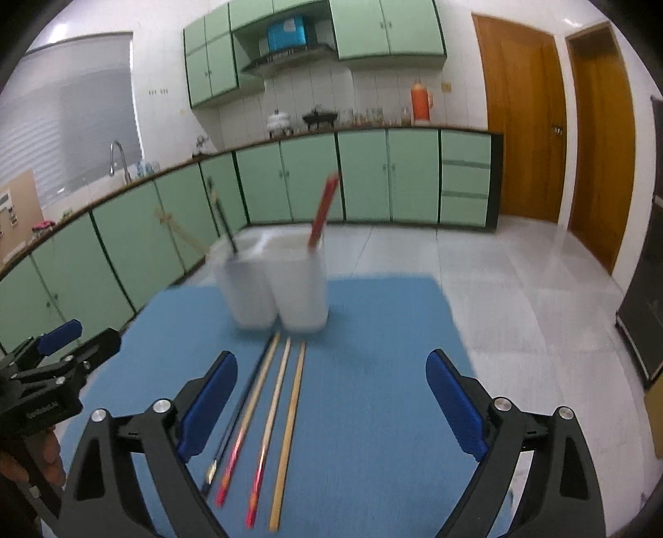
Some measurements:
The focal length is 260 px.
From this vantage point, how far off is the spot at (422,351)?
About 28.8cm.

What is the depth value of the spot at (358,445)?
About 20.1cm.

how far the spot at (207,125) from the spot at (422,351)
About 288.6cm.

